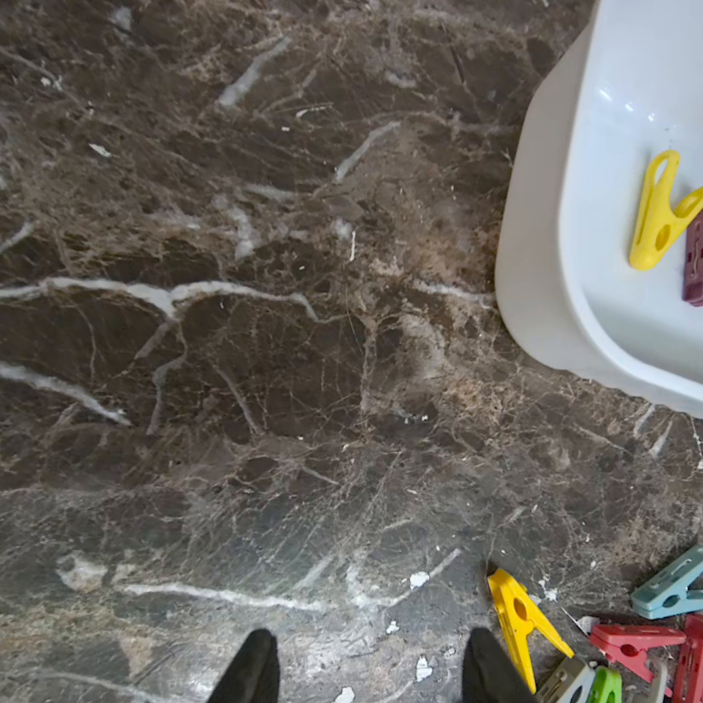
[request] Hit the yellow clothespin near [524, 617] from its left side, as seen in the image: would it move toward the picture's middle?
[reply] no
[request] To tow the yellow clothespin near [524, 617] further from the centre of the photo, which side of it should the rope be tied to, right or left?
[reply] right
